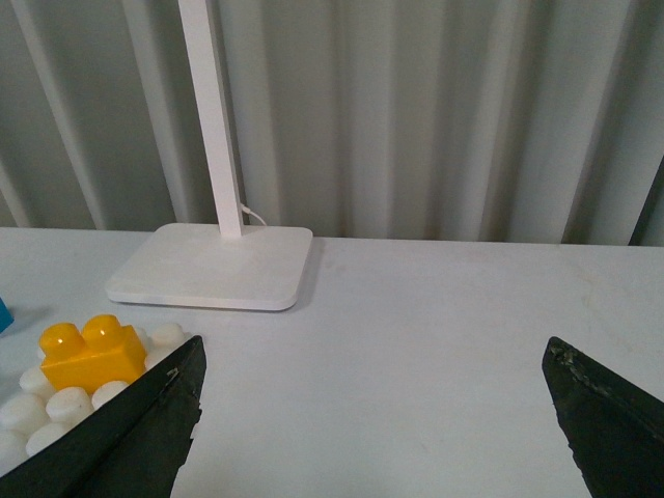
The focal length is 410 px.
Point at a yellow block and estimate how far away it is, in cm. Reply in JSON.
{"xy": [95, 357], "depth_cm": 28.8}
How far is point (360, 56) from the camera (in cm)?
49.5
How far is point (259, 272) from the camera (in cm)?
46.0
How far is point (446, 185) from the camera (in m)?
0.581
